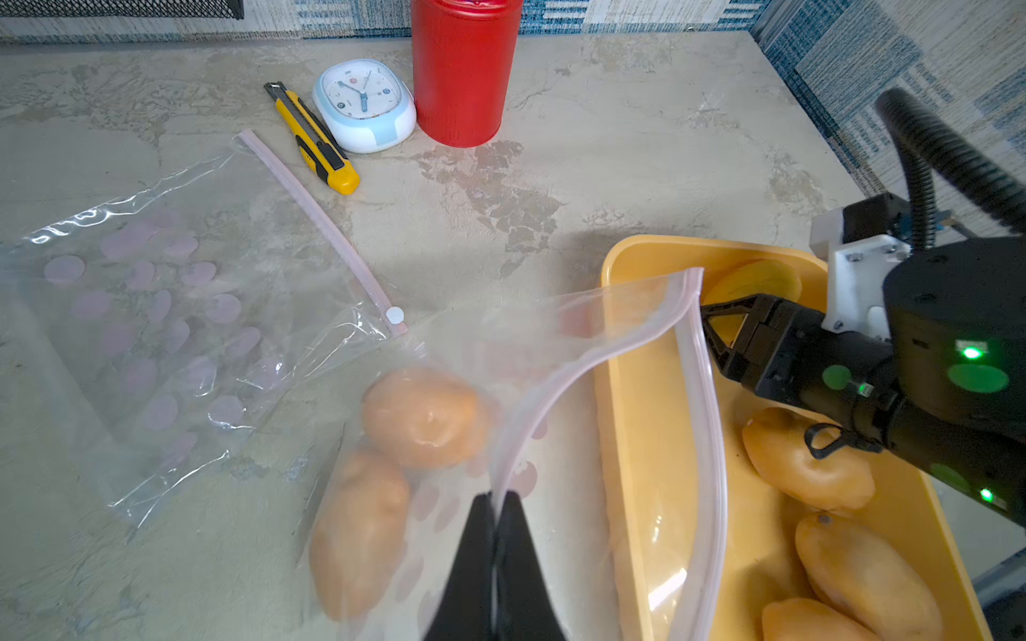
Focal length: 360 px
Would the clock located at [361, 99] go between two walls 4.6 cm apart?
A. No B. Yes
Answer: A.
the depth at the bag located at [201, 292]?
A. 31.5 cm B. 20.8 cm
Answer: A.
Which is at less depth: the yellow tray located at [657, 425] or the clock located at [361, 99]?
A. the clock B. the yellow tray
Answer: B.
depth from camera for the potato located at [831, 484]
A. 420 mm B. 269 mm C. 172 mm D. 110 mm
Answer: B.
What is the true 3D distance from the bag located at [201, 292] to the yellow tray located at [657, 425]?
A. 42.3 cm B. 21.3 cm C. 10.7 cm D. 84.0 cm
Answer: A.
